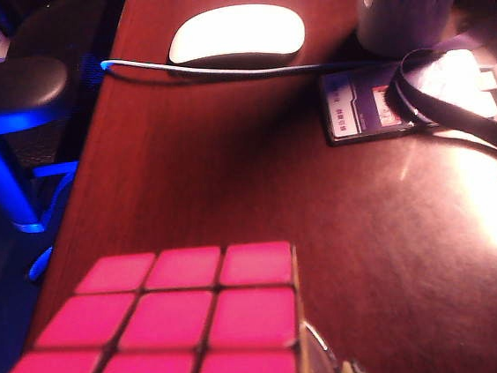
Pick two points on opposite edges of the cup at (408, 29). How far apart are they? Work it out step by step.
Actual size ≈ 6.0 cm
Edge pixels: (357, 29), (442, 29)
Size in pixels = 442 − 357 = 85 px
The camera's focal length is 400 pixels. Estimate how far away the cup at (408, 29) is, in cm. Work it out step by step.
Depth = focal length × actual size ÷ size in pixels = 400 × 6.0 ÷ 85 = 28.2 cm
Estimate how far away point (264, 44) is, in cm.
32.0
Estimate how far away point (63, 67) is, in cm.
49.1
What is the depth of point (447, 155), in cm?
25.3
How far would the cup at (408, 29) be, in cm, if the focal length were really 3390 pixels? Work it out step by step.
Depth = focal length × actual size ÷ size in pixels = 3390 × 6.0 ÷ 85 = 239.3 cm
